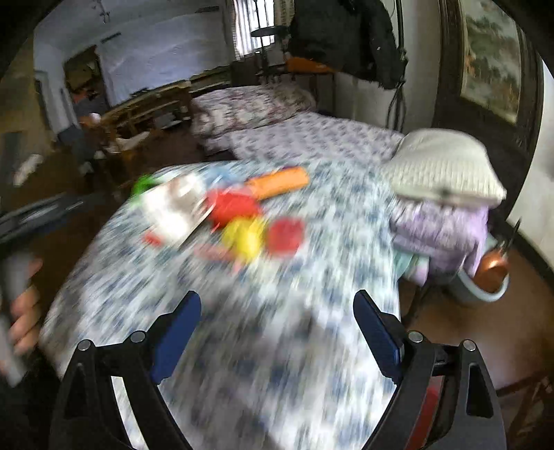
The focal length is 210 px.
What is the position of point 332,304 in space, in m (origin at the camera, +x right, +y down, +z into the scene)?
(0.052, 0.065, 0.192)

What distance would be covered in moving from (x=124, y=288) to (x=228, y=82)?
3.694 meters

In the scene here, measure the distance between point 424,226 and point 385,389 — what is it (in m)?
0.372

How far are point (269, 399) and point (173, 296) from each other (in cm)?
15.0

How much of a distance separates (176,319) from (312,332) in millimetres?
130

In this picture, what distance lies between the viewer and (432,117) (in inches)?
30.52

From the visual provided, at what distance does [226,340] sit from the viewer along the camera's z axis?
6.94 inches

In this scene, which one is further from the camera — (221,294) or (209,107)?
(209,107)

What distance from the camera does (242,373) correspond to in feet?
0.503

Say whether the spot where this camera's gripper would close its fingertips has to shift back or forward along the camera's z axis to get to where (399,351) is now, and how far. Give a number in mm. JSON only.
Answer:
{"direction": "back", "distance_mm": 67}

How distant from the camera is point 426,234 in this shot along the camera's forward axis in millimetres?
379

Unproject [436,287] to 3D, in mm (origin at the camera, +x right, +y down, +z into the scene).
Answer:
(653, 210, 684)

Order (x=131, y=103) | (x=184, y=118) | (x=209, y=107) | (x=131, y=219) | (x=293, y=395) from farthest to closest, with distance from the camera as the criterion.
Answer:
(x=184, y=118) > (x=131, y=103) > (x=209, y=107) > (x=131, y=219) > (x=293, y=395)

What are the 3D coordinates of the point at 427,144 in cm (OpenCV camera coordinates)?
(53.7, -33.1, 58.0)

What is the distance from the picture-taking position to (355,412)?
0.389 feet

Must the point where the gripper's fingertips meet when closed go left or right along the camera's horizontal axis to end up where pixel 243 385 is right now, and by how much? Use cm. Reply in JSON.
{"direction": "left", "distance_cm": 3.0}

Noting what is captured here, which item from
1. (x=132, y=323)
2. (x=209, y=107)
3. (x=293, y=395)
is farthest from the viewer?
(x=209, y=107)

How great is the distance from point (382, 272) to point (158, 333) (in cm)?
21.2

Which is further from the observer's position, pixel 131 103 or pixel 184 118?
pixel 184 118

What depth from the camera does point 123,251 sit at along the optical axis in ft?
0.897

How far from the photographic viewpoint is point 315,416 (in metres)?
0.122

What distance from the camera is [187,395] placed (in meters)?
0.137

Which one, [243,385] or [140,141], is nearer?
[243,385]

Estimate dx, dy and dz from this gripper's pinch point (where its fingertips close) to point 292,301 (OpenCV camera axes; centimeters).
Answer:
(1.3, 2.7, 7.0)

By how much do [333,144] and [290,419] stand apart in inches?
40.20

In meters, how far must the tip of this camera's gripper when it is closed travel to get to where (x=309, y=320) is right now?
0.074

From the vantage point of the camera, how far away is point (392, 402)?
4.1cm
